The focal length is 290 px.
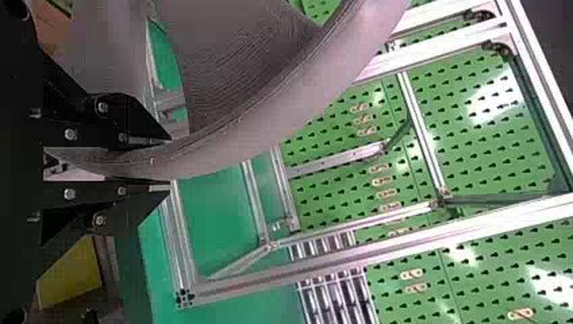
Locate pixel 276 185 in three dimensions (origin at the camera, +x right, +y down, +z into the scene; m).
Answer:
(-0.044, 0.079, 1.097)

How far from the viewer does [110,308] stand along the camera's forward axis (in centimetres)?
106.0

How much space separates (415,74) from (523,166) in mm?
509

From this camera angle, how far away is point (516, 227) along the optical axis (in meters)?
0.28

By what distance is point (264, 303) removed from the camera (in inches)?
24.05

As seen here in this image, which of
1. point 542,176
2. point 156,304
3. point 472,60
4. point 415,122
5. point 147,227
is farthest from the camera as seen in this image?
point 472,60

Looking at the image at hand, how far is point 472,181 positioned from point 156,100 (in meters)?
1.09

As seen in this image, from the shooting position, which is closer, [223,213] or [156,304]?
[156,304]

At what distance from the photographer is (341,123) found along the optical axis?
116.4cm

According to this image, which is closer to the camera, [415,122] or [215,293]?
[215,293]

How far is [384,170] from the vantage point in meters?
1.11

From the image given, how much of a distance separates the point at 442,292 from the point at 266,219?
0.70 meters

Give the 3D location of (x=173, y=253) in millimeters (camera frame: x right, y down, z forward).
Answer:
(-129, 100, 328)

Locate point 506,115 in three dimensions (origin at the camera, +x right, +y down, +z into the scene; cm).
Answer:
(80.4, -18.2, 106.5)

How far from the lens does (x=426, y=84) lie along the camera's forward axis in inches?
44.40

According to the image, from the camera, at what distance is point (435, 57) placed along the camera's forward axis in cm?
31.4

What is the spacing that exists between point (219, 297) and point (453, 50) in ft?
1.20

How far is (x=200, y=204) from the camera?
0.45 metres

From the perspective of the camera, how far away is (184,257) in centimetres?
33.2

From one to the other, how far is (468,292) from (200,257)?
1.02m

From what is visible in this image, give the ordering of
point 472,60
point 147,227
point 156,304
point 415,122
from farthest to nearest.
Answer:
point 472,60 > point 415,122 > point 147,227 > point 156,304

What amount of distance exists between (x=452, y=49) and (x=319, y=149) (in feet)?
2.83

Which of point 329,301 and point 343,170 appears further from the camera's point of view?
point 343,170
